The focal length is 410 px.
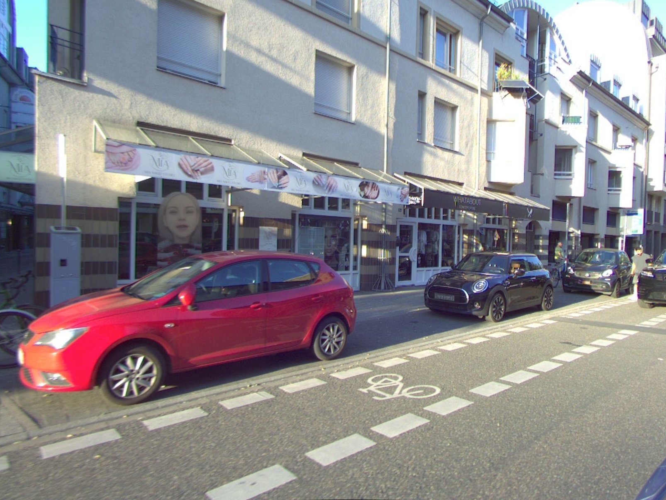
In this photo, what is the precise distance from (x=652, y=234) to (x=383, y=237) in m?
31.2

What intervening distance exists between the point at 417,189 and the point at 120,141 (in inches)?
379

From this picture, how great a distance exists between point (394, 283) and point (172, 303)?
30.4 feet

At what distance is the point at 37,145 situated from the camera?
7420 millimetres

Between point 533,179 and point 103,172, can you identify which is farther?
point 533,179

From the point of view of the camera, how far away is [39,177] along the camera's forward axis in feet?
24.9

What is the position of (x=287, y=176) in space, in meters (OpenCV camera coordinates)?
(-0.99, -1.57, 9.18)

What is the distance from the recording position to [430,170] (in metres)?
14.2

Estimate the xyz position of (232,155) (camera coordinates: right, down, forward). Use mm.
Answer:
(-2359, -2147, 9827)

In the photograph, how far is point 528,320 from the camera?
8.70m

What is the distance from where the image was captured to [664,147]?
2987 cm

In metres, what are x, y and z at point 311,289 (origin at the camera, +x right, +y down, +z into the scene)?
(-0.28, 0.51, 5.50)

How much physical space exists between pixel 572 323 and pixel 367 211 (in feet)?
20.4

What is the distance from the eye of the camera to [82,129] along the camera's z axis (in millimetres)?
7940

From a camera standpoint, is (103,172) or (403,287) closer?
(103,172)

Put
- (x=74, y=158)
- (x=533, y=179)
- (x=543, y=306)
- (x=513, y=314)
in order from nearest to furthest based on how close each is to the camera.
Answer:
(x=74, y=158) → (x=513, y=314) → (x=543, y=306) → (x=533, y=179)

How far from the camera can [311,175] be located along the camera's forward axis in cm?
956

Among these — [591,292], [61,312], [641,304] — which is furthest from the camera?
[591,292]

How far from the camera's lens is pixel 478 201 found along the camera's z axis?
45.3ft

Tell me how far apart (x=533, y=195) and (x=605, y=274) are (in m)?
6.76

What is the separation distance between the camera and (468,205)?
13467 millimetres

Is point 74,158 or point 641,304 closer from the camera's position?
point 74,158

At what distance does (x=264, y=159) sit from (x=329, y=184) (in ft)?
5.78
